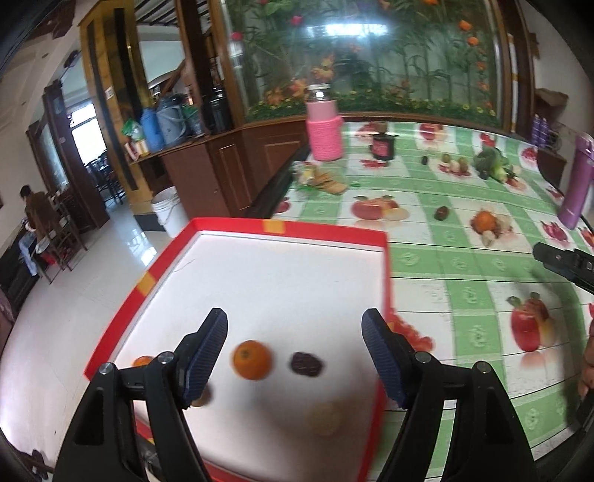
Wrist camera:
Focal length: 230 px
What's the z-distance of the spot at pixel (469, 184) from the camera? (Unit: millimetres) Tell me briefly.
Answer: Close to 357 mm.
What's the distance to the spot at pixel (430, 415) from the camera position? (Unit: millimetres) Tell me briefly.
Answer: Estimated at 43 mm.
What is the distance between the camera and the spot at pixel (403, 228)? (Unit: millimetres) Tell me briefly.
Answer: I'd say 288 mm.
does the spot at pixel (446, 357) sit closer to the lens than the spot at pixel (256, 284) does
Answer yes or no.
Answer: Yes.
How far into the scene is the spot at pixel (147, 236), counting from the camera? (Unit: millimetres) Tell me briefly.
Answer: The camera is 1896 mm from the spot at pixel (147, 236).
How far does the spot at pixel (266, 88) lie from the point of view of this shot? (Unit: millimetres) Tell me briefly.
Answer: 1150 mm, roughly.
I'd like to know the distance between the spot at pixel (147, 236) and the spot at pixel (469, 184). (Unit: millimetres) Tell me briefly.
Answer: approx 2359 mm
